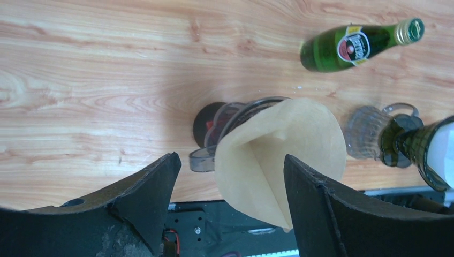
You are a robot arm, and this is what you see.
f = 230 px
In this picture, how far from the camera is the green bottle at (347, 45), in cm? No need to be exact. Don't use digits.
thirty-two centimetres
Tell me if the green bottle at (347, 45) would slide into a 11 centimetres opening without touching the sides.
yes
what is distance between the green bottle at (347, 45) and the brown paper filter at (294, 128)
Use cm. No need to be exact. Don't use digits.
nineteen centimetres
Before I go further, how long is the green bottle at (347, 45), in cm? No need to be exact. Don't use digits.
eighteen centimetres
